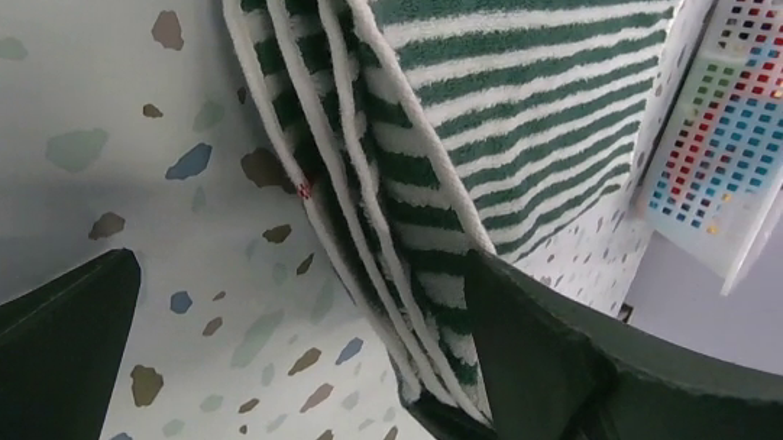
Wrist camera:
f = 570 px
- required lateral move for the striped towel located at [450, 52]: right
- the striped towel camera range (cm): 20
